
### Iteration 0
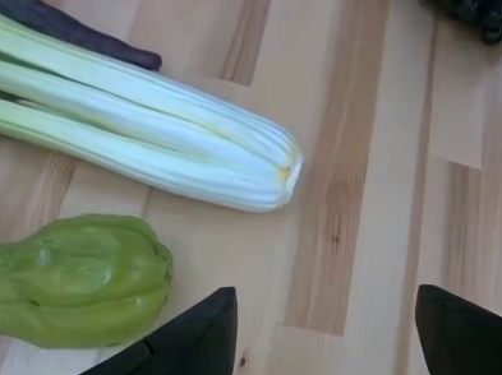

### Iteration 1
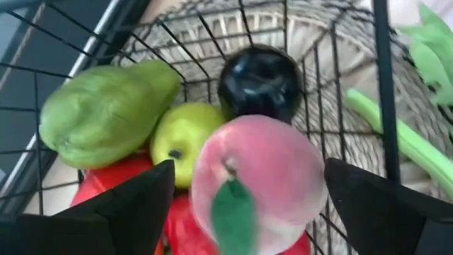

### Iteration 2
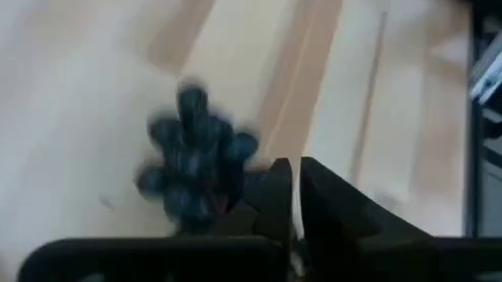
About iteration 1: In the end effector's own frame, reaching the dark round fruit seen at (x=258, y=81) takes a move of 0.4 inches right, 1.3 inches up and 2.2 inches forward.
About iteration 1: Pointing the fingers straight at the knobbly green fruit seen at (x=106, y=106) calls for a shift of 3.3 inches left and 0.8 inches up.
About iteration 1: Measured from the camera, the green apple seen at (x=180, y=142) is 6.3 inches away.
